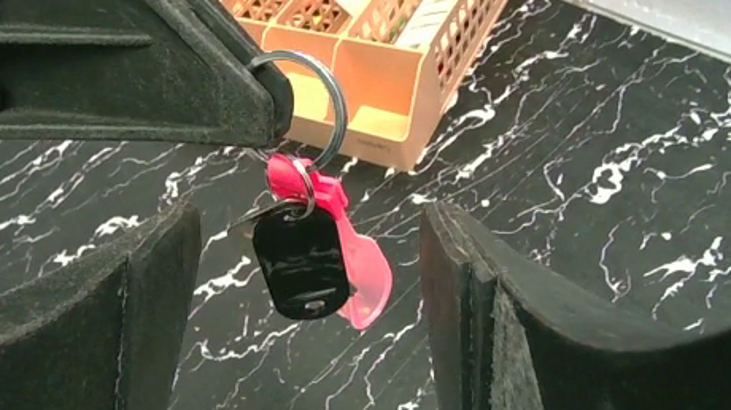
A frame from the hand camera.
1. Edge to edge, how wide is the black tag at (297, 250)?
I'd put it at 2.1 cm.
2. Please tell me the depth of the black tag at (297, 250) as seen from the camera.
15.6 cm or so.
